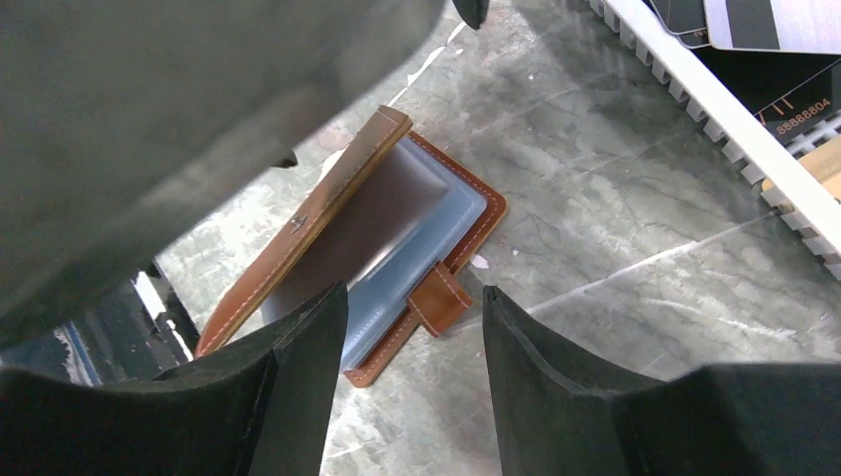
(1) To get my fingers lined up with the brown card holder at (439,301), which way and how far do I move sideways? In mm, please. A rough figure will do.
Solution: 10 mm to the right
(2) How much reach is still needed along the approach axis to get level with the brown card holder at (439,301)? In mm, please. A rough figure will do.
Solution: 9 mm
